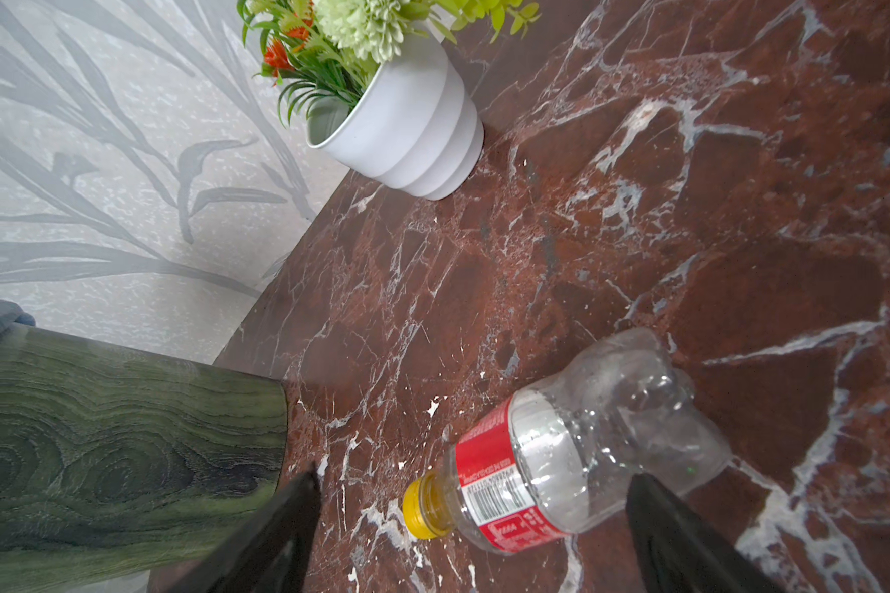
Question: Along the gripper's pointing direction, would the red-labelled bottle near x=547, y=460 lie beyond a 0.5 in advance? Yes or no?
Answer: yes

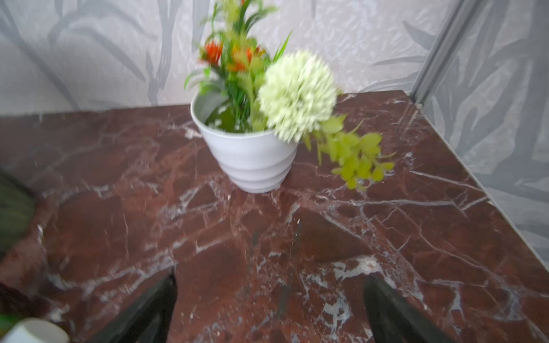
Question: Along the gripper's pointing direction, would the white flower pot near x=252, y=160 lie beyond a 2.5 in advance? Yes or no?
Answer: yes

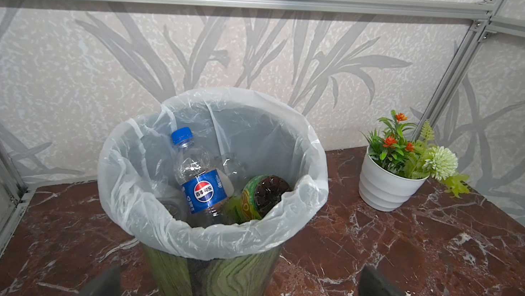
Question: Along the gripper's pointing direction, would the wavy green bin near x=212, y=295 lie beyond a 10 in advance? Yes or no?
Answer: no

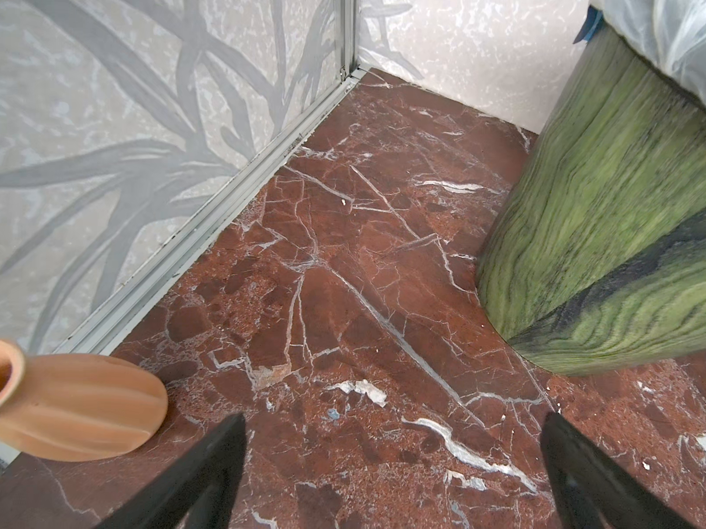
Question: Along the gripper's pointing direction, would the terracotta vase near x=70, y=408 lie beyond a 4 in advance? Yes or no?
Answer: no

